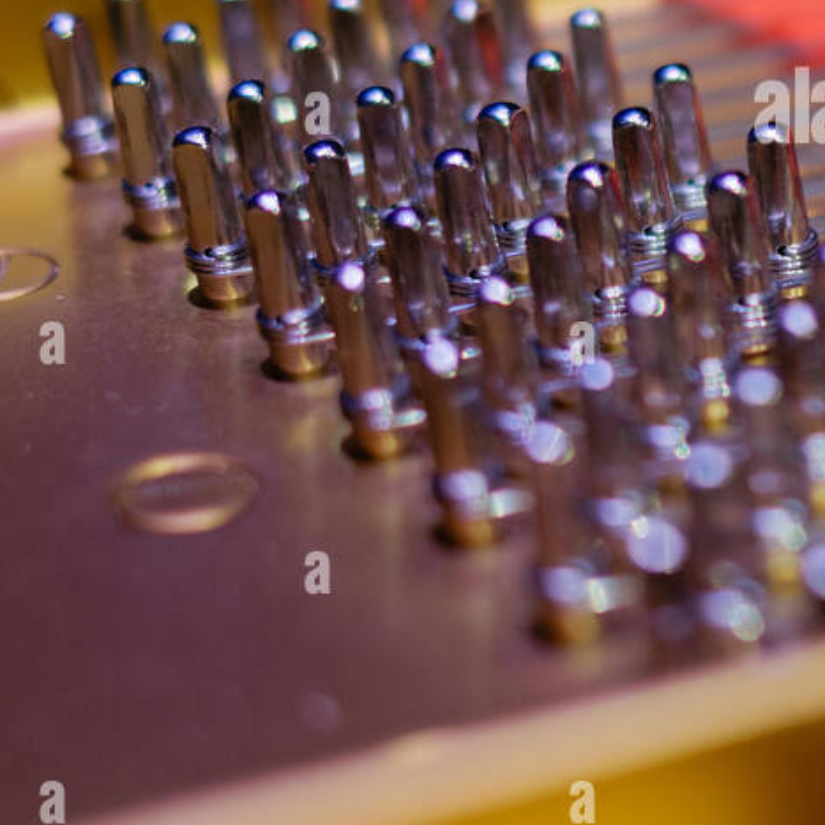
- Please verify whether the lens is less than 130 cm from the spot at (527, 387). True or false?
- true
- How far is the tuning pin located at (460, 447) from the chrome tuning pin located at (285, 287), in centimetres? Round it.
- 6 cm
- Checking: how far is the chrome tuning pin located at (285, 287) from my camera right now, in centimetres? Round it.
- 56 cm
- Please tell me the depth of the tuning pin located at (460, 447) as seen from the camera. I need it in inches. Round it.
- 20 in
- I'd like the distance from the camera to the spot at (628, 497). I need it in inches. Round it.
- 20 in
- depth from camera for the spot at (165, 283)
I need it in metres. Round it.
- 0.59 m
